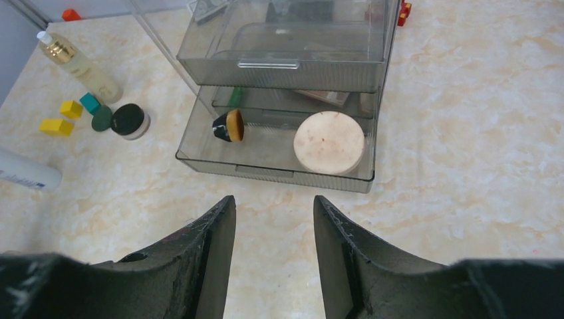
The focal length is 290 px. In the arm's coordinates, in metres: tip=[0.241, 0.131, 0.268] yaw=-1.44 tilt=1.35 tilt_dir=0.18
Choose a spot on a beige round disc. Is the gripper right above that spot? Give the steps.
Beige round disc: pixel (330, 135)
Where the gripper would land: (321, 266)
Gap right in the image ≈ 0.028 m
Gap up in the image ≈ 0.146 m
Image right, in the arm's axes = (cos(yaw), sin(yaw)) = (cos(-1.44), sin(-1.44)) = (0.130, -0.991)
Image up, in the arm's axes = (-sin(yaw), cos(yaw)) = (0.991, 0.130)
Move = gap right × image right + gap up × image up = 0.028 × (0.130, -0.991) + 0.146 × (0.991, 0.130) = (0.148, -0.009) m
New position = tip + move = (0.241, 0.131) + (0.148, -0.009) = (0.389, 0.122) m
Distance to move = √(0.148² + (-0.009)²) = 0.148 m
Lined up (within 0.02 m)? 0.148 ≥ 0.02, so no
